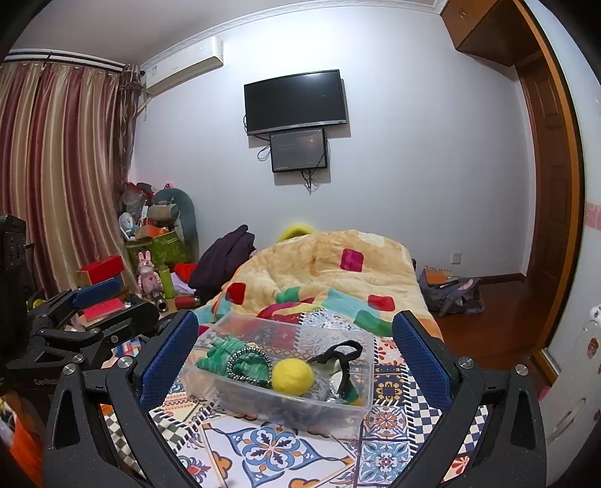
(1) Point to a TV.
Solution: (295, 101)
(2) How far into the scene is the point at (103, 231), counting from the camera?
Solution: That's 1.44 metres.
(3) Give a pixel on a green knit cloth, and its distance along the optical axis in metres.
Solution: (221, 357), 0.27 metres
